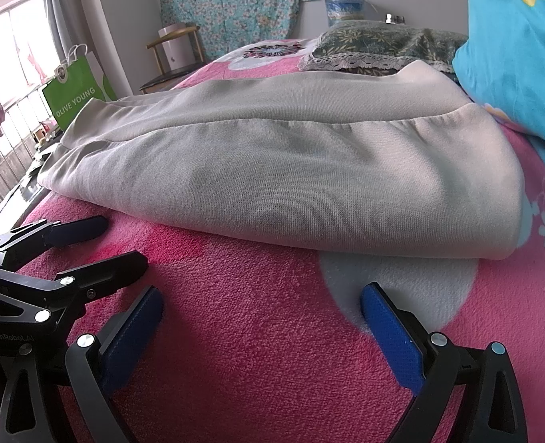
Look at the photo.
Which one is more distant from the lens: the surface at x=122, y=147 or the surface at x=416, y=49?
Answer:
the surface at x=416, y=49
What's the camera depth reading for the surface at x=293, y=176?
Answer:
~4.3 inches
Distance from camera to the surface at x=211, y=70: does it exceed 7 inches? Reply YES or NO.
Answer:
YES
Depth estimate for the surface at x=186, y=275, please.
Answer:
~4.7 inches
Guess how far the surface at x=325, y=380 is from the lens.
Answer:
~3.2 inches
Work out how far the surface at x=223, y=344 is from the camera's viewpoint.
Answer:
~3.7 inches
